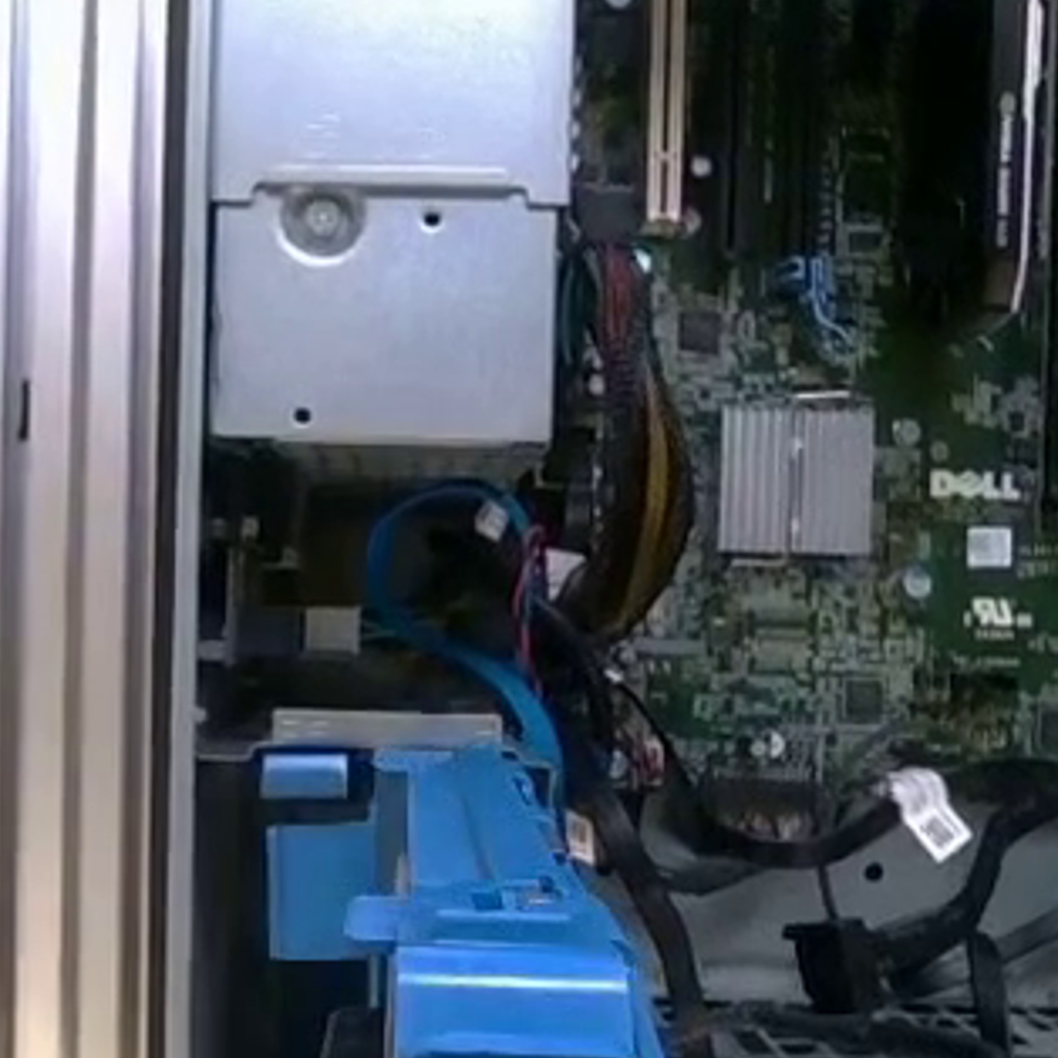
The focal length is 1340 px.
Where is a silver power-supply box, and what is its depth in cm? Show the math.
Pixel: (392, 11)
Edges: (213, 145), (566, 156)
Apparent span = √((566 - 213)² + (156 - 145)²) = 353 px
True span ≈ 6.4 cm
Depth = focal length · true span / apparent span = 1340 · 6.4 / 353 = 24.3 cm
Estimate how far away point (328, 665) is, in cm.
31.0
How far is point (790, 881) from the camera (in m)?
0.401
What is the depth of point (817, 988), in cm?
20.8
